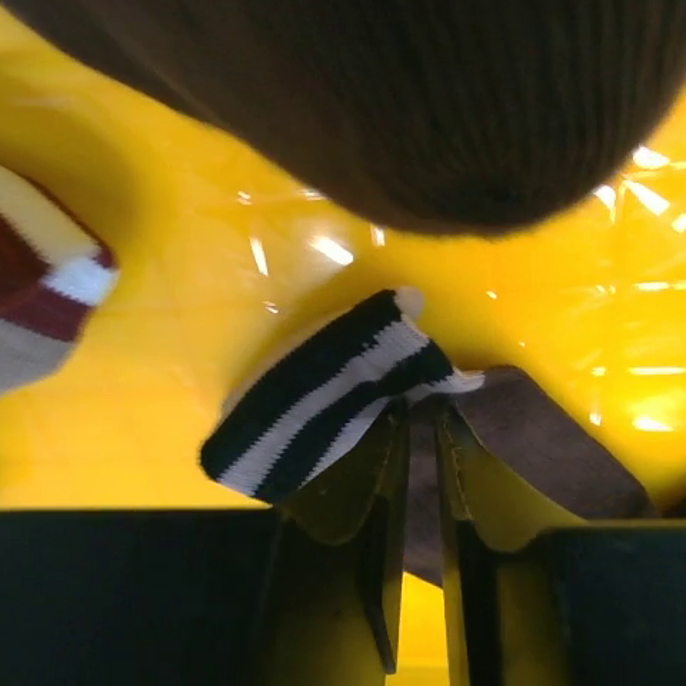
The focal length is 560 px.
The sideways correction needed to align the end effector with the brown-white striped sock at (33, 272) is seven centimetres left.
The distance from the camera to the brown-white striped sock at (33, 272) is ten centimetres.
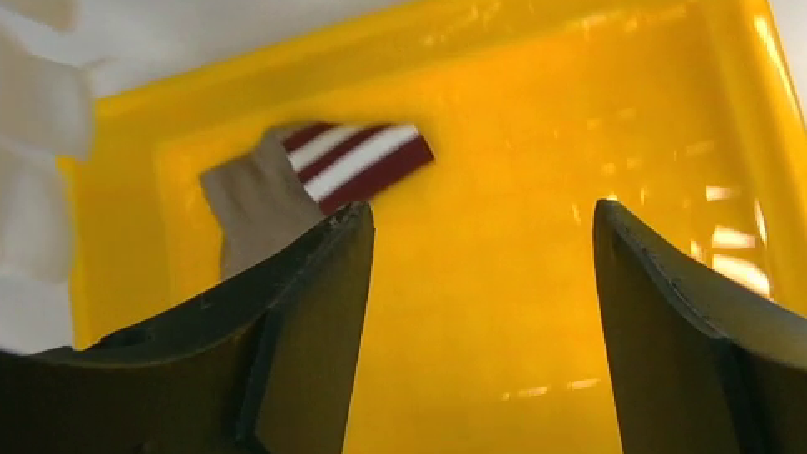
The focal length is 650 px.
The sideways correction needed to align the end effector with the yellow tray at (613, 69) is seven centimetres right.
The distance from the camera to the yellow tray is thirty-three centimetres.
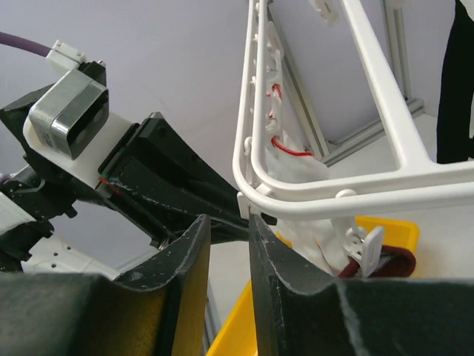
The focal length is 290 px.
The distance from the camera to the yellow tray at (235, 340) is forty-nine centimetres.
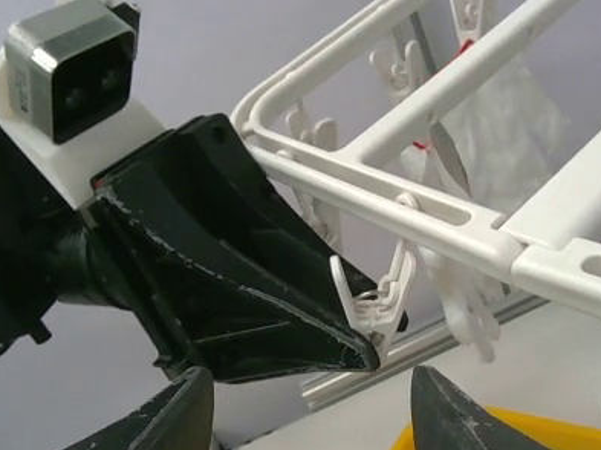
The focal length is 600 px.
The distance from the camera to the white clip at (373, 313) is twenty-three centimetres.
